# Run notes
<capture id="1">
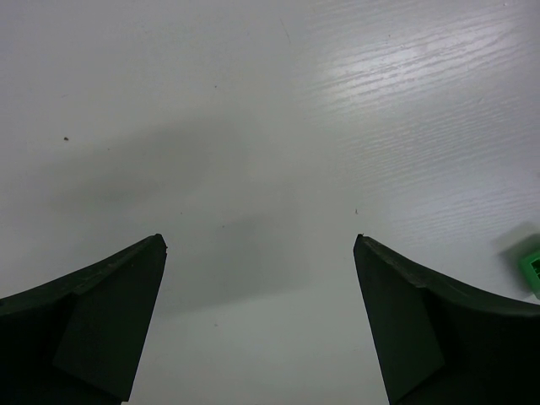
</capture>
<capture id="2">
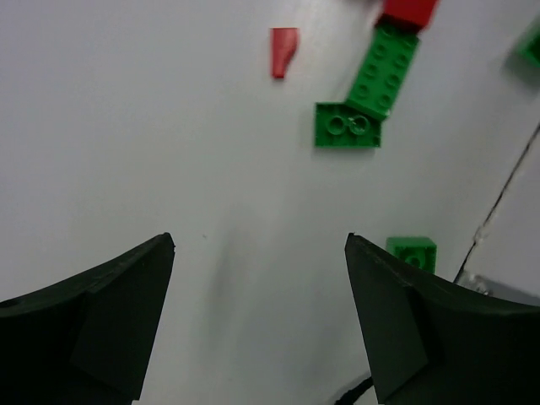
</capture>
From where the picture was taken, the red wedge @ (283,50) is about 23 cm away.
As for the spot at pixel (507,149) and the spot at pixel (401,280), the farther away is the spot at pixel (507,149).
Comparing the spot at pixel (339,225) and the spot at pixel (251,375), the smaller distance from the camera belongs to the spot at pixel (339,225).
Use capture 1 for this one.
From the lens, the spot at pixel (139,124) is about 23 cm away.
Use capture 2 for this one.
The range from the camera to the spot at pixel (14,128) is 28 cm.
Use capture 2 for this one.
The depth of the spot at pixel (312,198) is 27 cm.
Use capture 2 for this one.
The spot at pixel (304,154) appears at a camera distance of 26 cm.
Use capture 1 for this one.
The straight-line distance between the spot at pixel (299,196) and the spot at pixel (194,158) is 8 cm.
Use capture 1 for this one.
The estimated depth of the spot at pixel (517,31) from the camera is 21 cm.
